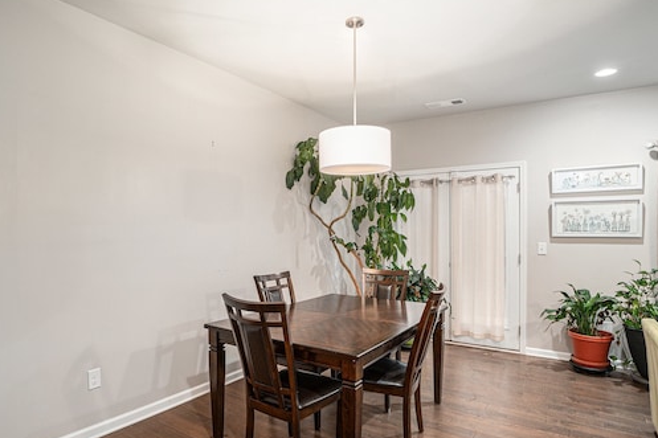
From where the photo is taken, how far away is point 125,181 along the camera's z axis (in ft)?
8.93

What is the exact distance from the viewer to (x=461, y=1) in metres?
2.56

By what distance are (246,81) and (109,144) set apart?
1.51 metres

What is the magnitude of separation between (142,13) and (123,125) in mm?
706

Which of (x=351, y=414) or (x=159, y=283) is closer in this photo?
(x=351, y=414)

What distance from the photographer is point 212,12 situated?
2.59m

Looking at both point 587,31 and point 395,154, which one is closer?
point 587,31

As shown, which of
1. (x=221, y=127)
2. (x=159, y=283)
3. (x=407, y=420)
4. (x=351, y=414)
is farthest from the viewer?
(x=221, y=127)

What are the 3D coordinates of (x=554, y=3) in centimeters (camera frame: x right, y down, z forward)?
(133, -128, 261)

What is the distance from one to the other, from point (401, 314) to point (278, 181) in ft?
6.38

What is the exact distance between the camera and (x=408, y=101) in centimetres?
443

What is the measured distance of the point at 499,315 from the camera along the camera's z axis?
455 centimetres

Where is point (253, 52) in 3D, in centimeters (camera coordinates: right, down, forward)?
(-58, -126, 316)

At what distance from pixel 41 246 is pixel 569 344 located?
470 cm

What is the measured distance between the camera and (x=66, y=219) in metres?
2.39

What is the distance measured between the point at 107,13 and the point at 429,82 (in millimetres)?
2654

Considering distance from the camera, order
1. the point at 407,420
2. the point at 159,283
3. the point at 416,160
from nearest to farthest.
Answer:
the point at 407,420, the point at 159,283, the point at 416,160

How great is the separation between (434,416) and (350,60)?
274cm

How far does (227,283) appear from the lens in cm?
346

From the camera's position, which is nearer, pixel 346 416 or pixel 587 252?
pixel 346 416

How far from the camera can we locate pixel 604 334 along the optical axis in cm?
391

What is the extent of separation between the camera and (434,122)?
506 centimetres

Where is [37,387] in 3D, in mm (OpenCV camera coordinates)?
(-1674, 965, 2193)
